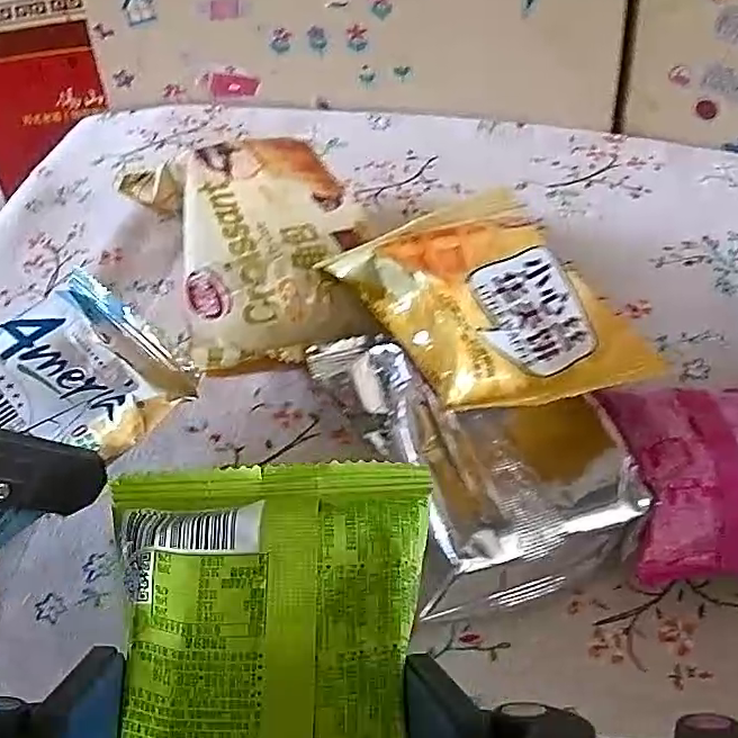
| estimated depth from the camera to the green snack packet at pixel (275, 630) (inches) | 5.7 |
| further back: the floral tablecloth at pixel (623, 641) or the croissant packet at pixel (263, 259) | croissant packet |
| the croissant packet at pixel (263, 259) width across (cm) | 5.3 |
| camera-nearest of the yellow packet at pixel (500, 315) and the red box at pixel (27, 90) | yellow packet |
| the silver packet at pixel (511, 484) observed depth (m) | 0.200 |
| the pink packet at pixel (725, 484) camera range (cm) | 19.1 |
